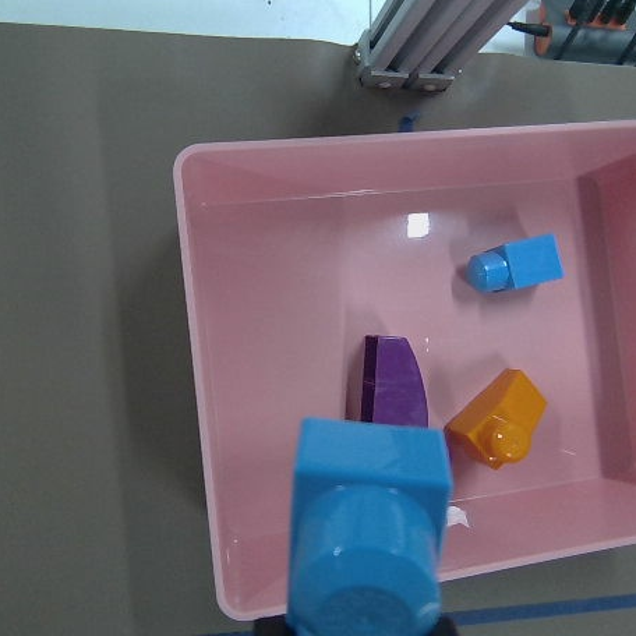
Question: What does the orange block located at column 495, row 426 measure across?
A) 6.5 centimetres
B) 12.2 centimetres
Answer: A) 6.5 centimetres

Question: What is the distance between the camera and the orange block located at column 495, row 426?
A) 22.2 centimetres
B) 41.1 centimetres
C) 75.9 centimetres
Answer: B) 41.1 centimetres

